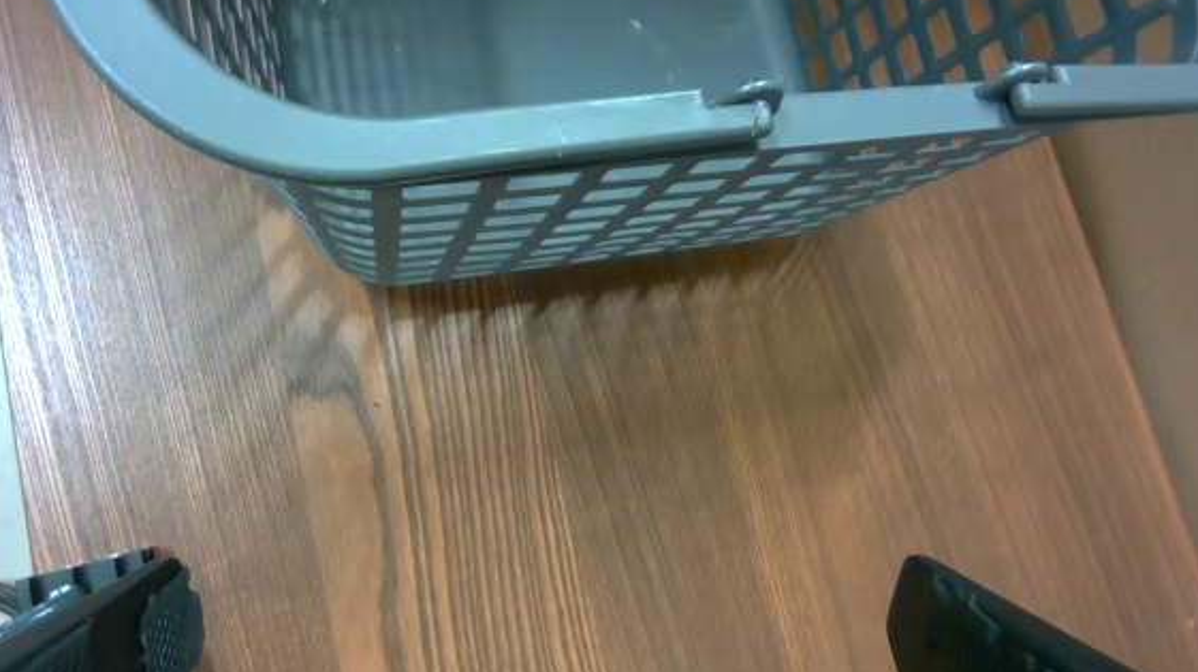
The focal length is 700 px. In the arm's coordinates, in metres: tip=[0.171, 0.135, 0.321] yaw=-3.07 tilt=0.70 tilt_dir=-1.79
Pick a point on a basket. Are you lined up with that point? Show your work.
Basket: at (505, 118)
Going straight down, the gripper lands at: (409, 520)
Gap right in the image ~ 0.004 m
Gap up in the image ~ 0.107 m
Image right, in the arm's axes = (cos(yaw), sin(yaw)) = (cos(-3.07), sin(-3.07)) = (-0.997, -0.072)
Image up, in the arm's axes = (-sin(yaw), cos(yaw)) = (0.072, -0.997)
Move = gap right * image right + gap up * image up = 0.004 * (-0.997, -0.072) + 0.107 * (0.072, -0.997) = (0.004, -0.107) m
Target = tip + move = (0.171, 0.135) + (0.004, -0.107) = (0.175, 0.028) m
Length of the move = sqrt(0.004**2 + (-0.107)**2) = 0.107 m
Lined up (within 0.02 m)? 0.107 >= 0.02, so no
